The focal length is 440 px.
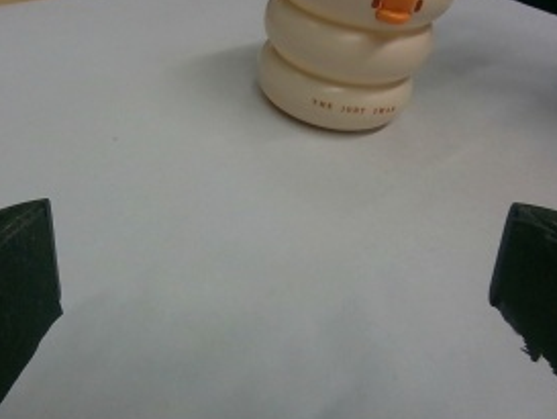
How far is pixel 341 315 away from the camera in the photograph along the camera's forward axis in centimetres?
18.7

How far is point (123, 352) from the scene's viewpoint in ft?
0.511

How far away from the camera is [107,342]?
15.7 centimetres

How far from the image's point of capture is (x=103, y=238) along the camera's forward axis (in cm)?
19.0

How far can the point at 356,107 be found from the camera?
263 millimetres

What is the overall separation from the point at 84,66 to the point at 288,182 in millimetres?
166

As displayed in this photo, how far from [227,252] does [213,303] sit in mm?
27

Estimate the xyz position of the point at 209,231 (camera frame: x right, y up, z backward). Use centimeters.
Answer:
(-3.3, -1.0, -20.4)

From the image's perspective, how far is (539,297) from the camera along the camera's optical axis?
0.078 m

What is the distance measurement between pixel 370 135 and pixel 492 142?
0.288 ft

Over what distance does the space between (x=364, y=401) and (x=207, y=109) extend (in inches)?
7.44

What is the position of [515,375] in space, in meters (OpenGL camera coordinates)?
(0.092, -0.065, -0.184)

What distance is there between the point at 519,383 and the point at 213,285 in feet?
0.409

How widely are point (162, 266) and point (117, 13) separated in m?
0.267

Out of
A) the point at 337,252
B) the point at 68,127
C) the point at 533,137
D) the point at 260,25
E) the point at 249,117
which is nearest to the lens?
the point at 337,252

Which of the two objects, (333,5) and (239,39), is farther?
(239,39)

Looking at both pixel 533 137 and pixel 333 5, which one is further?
pixel 533 137

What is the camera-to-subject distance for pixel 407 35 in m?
0.243

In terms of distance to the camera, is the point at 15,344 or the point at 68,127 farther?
the point at 68,127

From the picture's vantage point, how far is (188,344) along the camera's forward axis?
16.3cm

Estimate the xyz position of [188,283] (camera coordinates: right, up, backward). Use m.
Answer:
(-0.038, -0.031, -0.182)

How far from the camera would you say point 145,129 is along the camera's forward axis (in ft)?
0.818

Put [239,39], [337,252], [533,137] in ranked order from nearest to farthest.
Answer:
[337,252], [533,137], [239,39]
